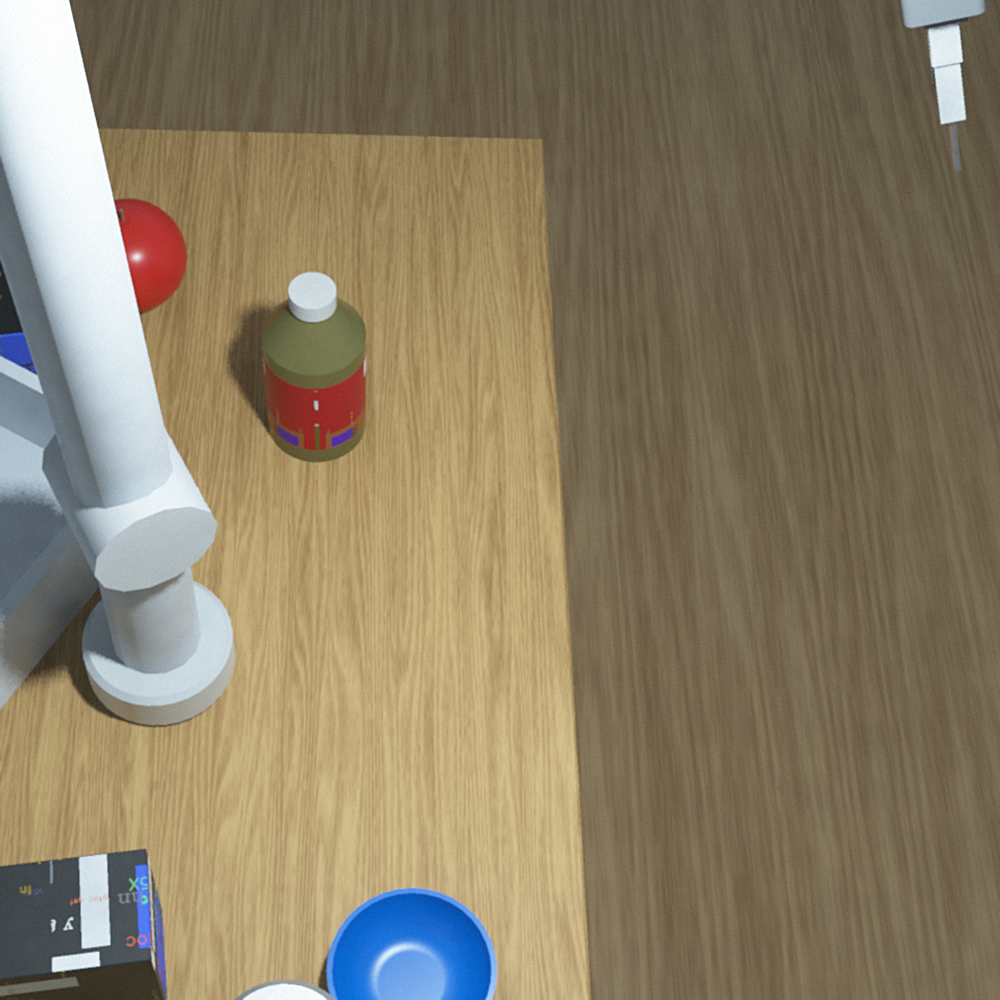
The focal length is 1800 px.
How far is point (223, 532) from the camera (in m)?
1.200
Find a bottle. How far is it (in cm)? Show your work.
Location: (315, 371)
Edges: (264, 367), (365, 367)
Span in pixels = 365 - 264 = 101 px
Actual span: about 6.5 cm
Depth = focal length * actual span / span in pixels = 1800 * 6.5 / 101 = 115.8 cm
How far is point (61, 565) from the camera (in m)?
1.105
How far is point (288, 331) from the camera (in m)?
1.146
